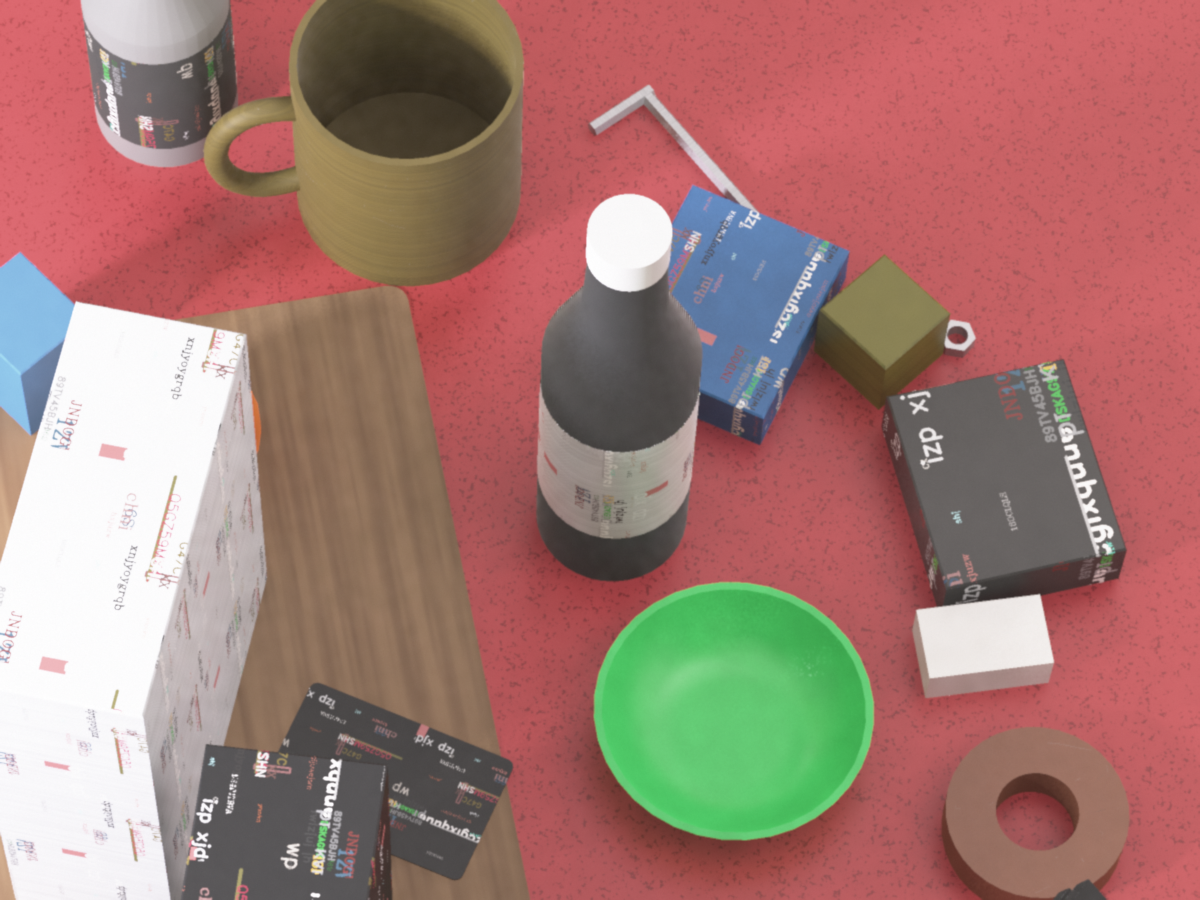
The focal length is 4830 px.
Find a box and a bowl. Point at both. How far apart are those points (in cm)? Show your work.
Box: pixel (1003, 486), depth ≈ 189.7 cm
Bowl: pixel (733, 711), depth ≈ 187.7 cm
Gap across the image ≈ 13.8 cm
Depth gap = 189.7 - 187.7 = 2.0 cm
Distance = sqrt(gap across the image^2 + depth gap^2) = sqrt(13.8^2 + 2.0^2) = 13.9 cm
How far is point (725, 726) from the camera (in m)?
1.874
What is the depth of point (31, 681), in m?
1.654
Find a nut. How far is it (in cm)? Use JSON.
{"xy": [963, 331], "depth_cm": 195.4}
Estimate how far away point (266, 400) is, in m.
1.935
